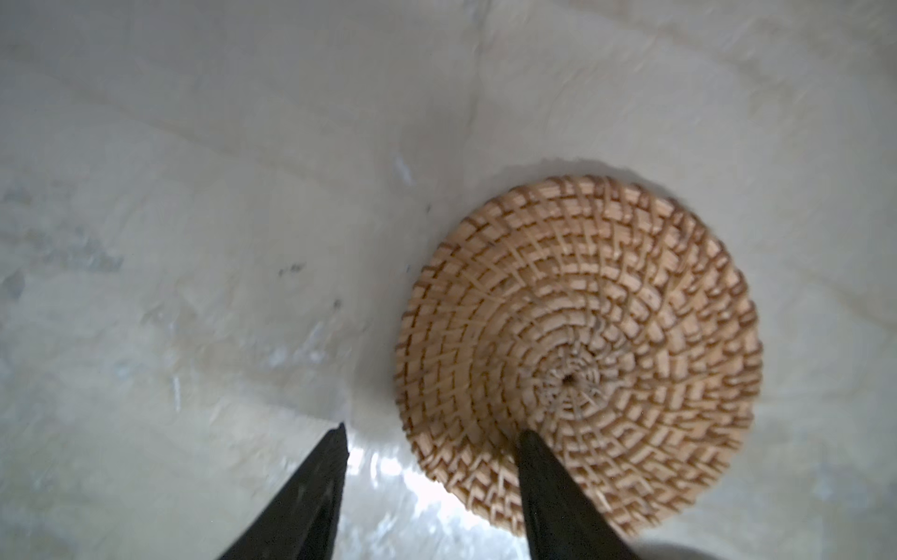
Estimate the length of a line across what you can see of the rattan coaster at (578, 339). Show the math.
Actual size: about 10.9 cm
Edge pixels: (396, 355), (762, 356)
Size in pixels = sqrt((762 - 396)^2 + (356 - 355)^2) = 366 px
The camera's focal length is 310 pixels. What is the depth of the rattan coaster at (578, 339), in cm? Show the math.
Depth = focal length * actual size / size in pixels = 310 * 10.9 / 366 = 9.2 cm
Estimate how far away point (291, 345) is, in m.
0.10
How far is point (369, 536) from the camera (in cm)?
10.8
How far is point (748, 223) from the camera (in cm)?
9.1
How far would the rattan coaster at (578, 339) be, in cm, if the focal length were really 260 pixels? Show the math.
Depth = focal length * actual size / size in pixels = 260 * 10.9 / 366 = 7.7 cm
